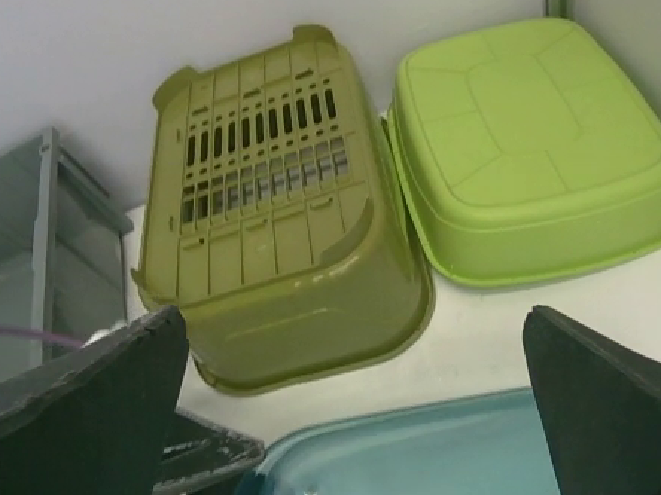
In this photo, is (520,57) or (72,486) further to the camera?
(520,57)

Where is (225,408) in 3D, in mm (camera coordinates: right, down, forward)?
(-108, 167, 607)

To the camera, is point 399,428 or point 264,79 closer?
point 399,428

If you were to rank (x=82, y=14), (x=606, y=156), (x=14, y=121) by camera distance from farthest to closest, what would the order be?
(x=14, y=121) → (x=82, y=14) → (x=606, y=156)

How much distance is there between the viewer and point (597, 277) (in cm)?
55.1

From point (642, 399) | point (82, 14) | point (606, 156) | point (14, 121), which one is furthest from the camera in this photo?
point (14, 121)

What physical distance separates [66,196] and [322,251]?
37.5 centimetres

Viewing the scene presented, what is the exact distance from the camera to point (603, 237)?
0.53 m

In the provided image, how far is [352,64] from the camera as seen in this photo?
2.073ft

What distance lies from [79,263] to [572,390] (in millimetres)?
645

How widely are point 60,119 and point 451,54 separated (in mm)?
491

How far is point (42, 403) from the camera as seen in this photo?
0.282 ft

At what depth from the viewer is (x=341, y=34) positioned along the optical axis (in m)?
0.71

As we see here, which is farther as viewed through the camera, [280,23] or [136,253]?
[136,253]

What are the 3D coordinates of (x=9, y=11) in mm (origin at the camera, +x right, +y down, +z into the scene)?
(-342, -253, 633)

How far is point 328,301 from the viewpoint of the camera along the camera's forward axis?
1.644 feet

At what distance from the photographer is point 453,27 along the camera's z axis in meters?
0.73

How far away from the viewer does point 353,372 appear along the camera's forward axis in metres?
0.58

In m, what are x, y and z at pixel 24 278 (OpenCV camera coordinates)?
(-0.422, 0.043, 0.819)

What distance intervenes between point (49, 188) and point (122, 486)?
610mm

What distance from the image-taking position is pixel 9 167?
727 millimetres

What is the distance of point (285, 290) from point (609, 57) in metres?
0.44

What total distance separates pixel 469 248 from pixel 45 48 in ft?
1.72
